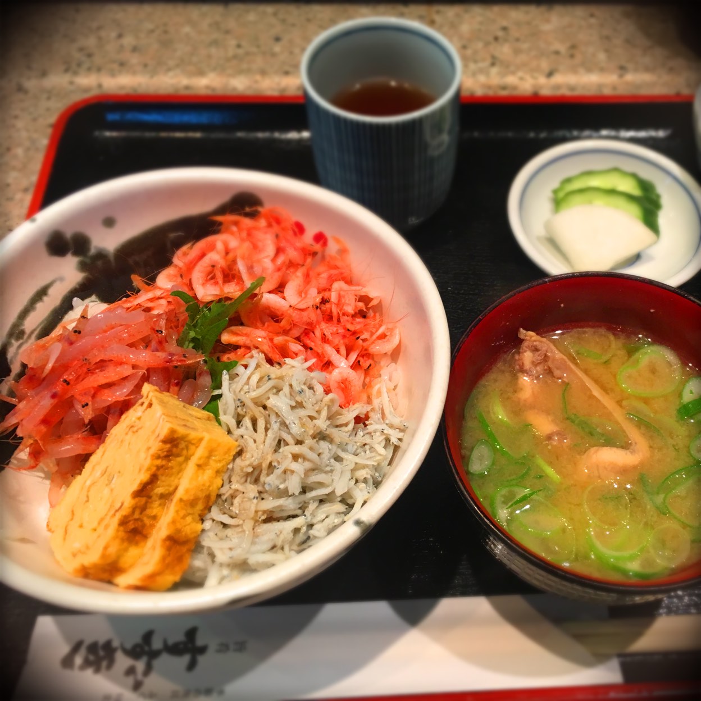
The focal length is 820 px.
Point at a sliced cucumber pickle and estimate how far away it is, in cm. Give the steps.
Pixel: (611, 183)
Edges: (562, 181), (656, 189)
Span in pixels = √((656 - 562)² + (189 - 181)²) = 94 px
True span ≈ 4.1 cm
Distance = focal length · true span / span in pixels = 820 · 4.1 / 94 = 35.8 cm
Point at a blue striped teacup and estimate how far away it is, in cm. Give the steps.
Pixel: (394, 141)
Edges: (367, 19), (404, 229)
Span in pixels = √((404 - 367)² + (229 - 19)²) = 213 px
True span ≈ 8.7 cm
Distance = focal length · true span / span in pixels = 820 · 8.7 / 213 = 33.5 cm
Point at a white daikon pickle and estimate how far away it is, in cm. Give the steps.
Pixel: (598, 237)
Edges: (546, 231), (655, 241)
Span in pixels = √((655 - 546)² + (241 - 231)²) = 109 px
True span ≈ 4.5 cm
Distance = focal length · true span / span in pixels = 820 · 4.5 / 109 = 33.9 cm
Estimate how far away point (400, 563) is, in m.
0.281
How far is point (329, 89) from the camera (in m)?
0.349
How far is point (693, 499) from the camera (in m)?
0.266
